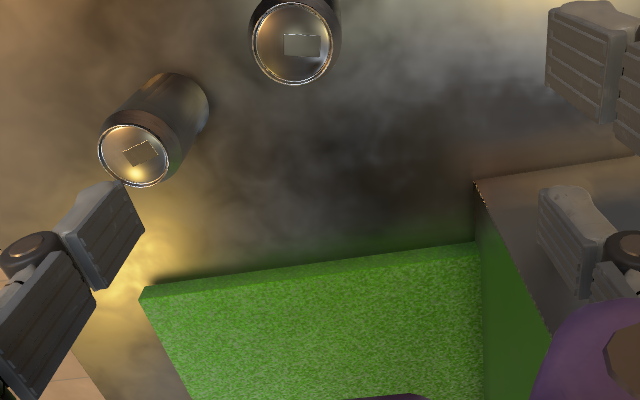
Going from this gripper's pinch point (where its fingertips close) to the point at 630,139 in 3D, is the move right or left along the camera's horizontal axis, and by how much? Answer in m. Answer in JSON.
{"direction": "right", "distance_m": 0.059}

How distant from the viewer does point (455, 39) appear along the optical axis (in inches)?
16.29

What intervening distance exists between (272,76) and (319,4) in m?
0.055

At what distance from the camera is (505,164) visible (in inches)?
18.78

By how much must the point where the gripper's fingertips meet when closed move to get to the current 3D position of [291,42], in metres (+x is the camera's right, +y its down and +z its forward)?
(-0.021, -0.094, 0.157)

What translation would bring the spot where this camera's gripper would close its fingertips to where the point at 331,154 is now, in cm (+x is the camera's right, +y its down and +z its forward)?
(1.0, -3.8, 33.0)

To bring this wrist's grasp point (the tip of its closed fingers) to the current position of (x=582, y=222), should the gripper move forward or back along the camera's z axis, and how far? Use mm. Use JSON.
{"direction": "back", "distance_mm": 18}

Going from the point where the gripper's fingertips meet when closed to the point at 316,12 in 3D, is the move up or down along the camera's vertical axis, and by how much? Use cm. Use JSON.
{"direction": "up", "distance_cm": 10.8}

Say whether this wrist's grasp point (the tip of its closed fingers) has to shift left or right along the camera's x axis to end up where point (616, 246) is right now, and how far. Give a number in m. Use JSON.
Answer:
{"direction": "right", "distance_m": 0.073}

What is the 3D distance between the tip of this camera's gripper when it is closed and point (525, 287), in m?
0.265

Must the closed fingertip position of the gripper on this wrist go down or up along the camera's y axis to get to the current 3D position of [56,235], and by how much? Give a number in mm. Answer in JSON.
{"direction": "down", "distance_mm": 18}

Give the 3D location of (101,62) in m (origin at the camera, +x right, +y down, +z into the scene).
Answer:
(-0.202, -0.127, 0.434)

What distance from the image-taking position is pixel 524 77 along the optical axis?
430 mm

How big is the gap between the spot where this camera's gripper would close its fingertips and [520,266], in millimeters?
278

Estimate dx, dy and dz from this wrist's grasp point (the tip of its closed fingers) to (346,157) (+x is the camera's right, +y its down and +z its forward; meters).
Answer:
(0.025, -0.035, 0.332)

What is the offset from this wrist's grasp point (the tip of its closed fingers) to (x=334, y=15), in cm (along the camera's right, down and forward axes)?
(0.7, -11.2, 16.0)

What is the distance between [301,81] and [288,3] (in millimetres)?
51

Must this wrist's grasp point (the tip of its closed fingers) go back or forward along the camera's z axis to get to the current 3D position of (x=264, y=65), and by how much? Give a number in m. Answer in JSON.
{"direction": "forward", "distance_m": 0.167}

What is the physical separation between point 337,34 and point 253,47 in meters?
0.056

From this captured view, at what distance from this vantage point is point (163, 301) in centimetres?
56.0
